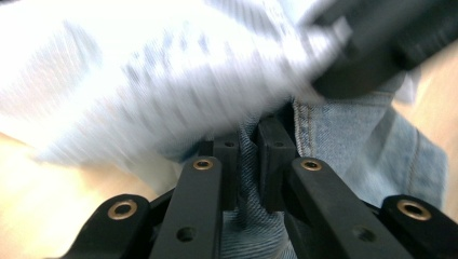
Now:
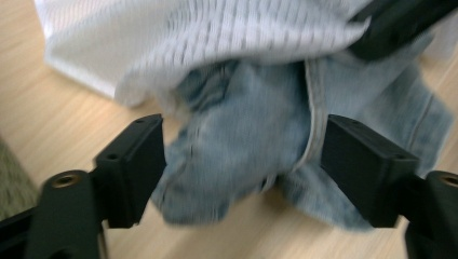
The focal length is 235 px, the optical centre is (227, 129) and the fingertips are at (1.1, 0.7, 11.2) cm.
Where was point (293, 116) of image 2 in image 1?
[252, 180]
